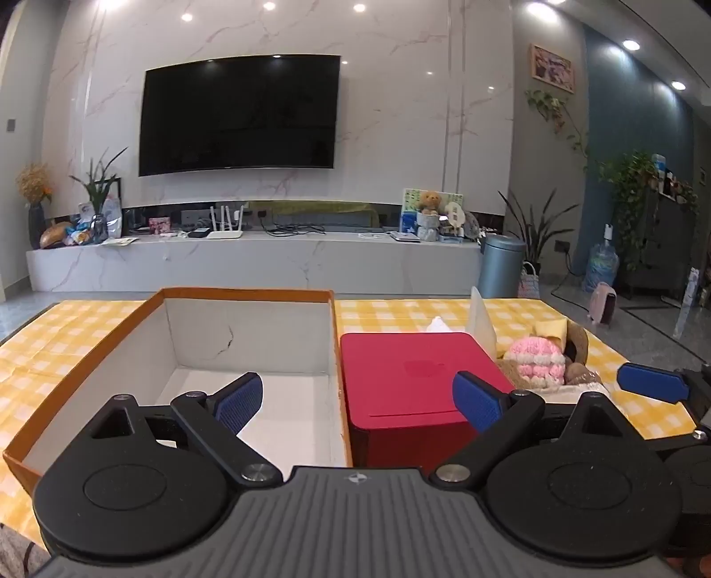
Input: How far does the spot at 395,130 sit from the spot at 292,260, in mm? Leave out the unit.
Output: 995
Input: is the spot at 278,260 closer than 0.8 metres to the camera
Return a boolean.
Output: false
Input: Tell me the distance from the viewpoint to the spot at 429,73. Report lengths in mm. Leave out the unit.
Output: 1703
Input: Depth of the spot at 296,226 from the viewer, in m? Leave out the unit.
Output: 1.956
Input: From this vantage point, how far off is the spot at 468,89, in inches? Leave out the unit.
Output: 69.3
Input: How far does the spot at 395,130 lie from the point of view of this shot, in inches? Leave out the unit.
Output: 71.7
